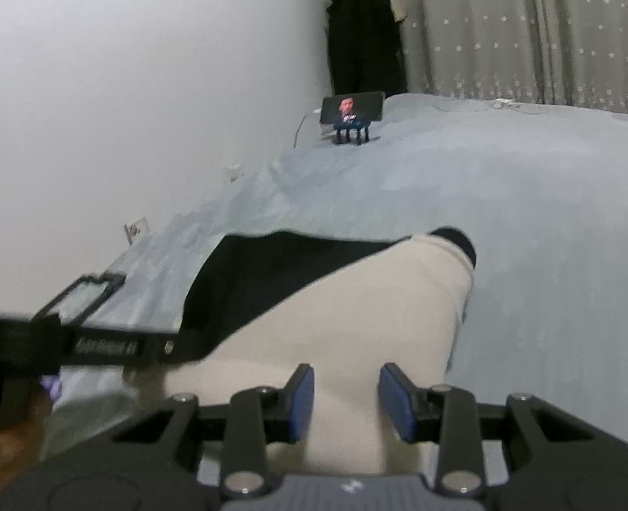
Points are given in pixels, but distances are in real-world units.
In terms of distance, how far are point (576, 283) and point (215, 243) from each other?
0.380m

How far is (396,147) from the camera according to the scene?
0.719 m

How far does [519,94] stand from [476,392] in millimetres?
2295

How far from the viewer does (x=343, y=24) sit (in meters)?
1.888

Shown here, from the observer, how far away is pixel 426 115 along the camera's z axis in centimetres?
103.3

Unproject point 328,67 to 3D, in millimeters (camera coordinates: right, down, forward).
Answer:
(70, -1238, 2190)

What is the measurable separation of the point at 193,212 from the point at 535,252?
465mm

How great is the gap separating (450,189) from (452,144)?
0.934 feet

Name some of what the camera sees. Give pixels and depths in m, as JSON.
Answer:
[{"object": "blurred black bar", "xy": [98, 342], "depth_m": 0.155}]

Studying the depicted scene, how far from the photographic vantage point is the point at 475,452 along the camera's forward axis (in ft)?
0.194

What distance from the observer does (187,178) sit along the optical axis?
1318 mm

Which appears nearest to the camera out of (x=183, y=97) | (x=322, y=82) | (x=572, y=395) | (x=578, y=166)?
(x=572, y=395)

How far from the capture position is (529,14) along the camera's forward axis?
1565mm

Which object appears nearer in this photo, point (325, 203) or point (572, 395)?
point (572, 395)

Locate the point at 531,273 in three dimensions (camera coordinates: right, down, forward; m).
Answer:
(0.179, 0.012, 0.265)

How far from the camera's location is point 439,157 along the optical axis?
1.981 feet

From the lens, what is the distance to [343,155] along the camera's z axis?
719mm

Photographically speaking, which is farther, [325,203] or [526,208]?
[325,203]
